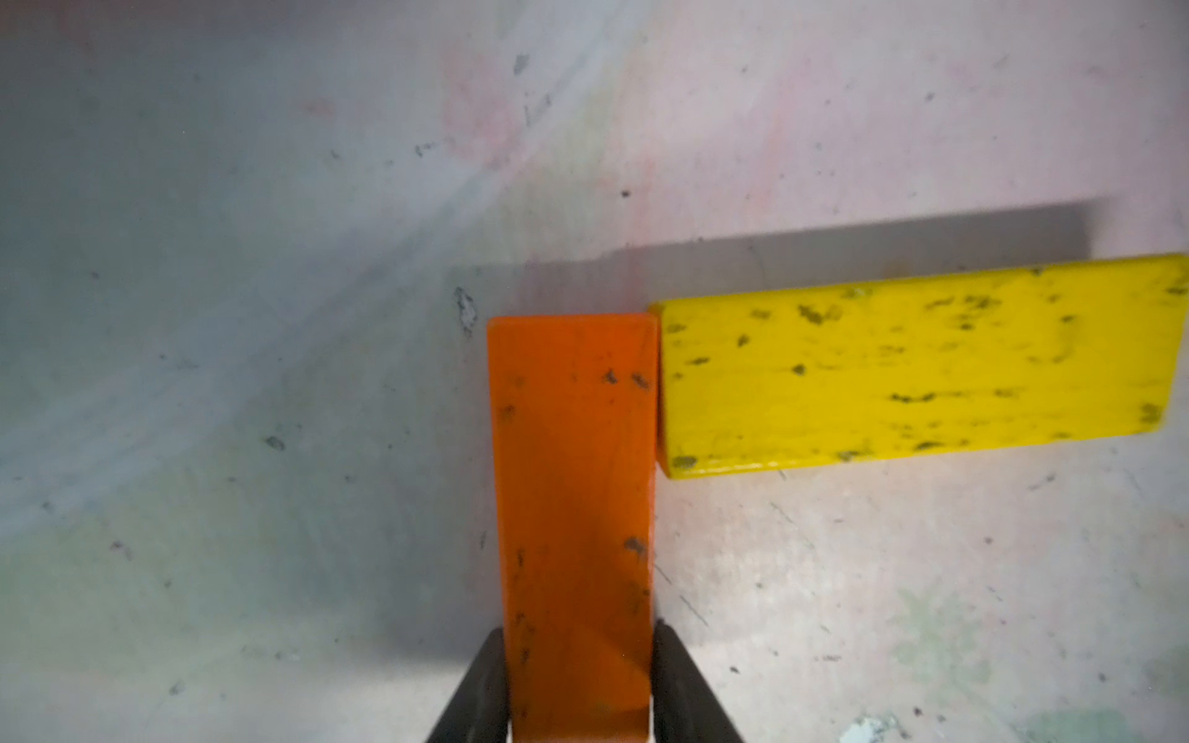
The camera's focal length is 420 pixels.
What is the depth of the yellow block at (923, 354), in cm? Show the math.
Physical size ≈ 2.8 cm
Edge pixels: (917, 279), (933, 452)
Apparent size = √((933 − 917)² + (452 − 279)²) = 174 px
Distance = focal length × physical size / apparent size = 420 × 2.8 / 174 = 6.8 cm
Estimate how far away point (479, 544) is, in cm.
8.7
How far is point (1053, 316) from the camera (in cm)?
6.9
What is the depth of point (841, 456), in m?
0.072
